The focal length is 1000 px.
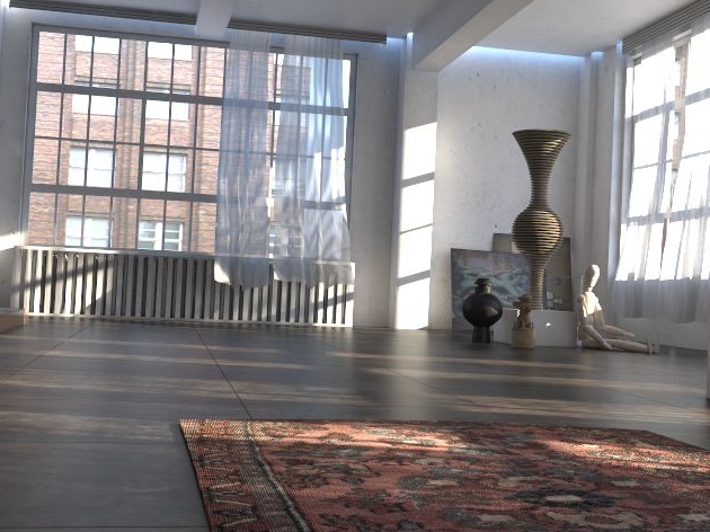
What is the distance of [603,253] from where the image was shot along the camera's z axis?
44.3 ft

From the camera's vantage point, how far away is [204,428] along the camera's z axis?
3462 millimetres

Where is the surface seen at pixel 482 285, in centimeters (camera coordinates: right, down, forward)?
(138, 21, 1073)

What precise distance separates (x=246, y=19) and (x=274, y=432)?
10.5 meters

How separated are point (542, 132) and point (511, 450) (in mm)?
7803

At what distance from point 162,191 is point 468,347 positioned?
5.41 meters

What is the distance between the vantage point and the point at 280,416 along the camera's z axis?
399 centimetres

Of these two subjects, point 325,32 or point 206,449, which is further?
point 325,32

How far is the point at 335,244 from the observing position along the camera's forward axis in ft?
42.4

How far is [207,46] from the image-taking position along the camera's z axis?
13.3 metres

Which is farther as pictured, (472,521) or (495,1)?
(495,1)

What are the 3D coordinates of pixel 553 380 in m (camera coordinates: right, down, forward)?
(1.25, 0.72, 6.25)

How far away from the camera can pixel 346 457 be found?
9.77 feet

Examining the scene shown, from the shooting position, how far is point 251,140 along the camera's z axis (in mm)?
13248

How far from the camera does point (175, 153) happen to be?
1320cm

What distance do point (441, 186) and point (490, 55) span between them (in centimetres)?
201

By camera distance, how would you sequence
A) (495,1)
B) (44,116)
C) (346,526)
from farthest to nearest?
(44,116)
(495,1)
(346,526)

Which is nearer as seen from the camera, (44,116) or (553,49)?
(44,116)

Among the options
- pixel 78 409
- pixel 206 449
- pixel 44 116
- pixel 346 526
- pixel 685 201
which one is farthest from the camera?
pixel 44 116

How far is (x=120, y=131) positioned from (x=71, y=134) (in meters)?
0.61

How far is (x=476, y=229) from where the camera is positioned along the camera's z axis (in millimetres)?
13996

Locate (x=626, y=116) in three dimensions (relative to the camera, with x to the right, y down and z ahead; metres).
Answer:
(3.65, -2.01, 13.33)

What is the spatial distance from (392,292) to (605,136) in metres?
3.62
